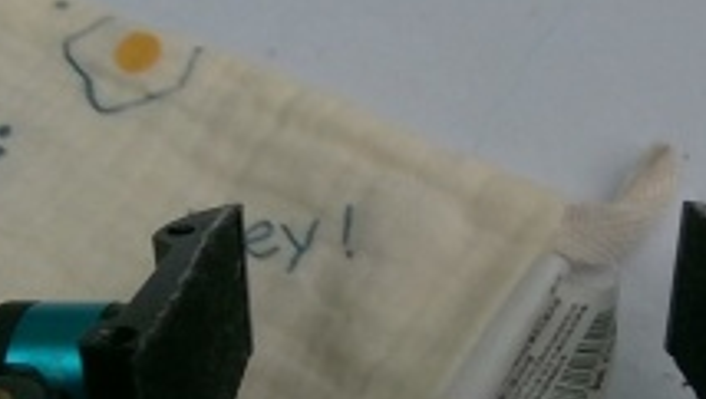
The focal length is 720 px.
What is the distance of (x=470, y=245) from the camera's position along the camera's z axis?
4.92 inches

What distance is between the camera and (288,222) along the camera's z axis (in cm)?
13.1

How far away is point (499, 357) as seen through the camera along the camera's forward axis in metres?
0.113

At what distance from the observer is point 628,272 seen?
4.71 inches

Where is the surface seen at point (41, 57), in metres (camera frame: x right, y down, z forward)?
(-0.067, -0.030, 0.157)

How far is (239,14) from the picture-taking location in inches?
6.27

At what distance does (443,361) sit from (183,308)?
0.170 ft

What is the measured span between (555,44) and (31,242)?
10.9 cm

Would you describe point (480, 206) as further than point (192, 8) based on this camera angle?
No

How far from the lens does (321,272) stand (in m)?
0.125

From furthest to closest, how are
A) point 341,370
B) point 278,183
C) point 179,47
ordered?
point 179,47
point 278,183
point 341,370

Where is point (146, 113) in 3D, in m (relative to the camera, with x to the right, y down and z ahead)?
(-0.041, -0.017, 0.147)

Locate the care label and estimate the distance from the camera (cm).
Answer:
[545,354], 11.1 cm

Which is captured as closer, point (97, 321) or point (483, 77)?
point (97, 321)

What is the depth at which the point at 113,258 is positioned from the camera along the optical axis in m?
0.130

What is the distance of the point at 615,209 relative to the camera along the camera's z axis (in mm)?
126

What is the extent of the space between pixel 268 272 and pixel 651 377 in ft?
0.215

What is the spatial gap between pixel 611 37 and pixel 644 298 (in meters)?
0.058
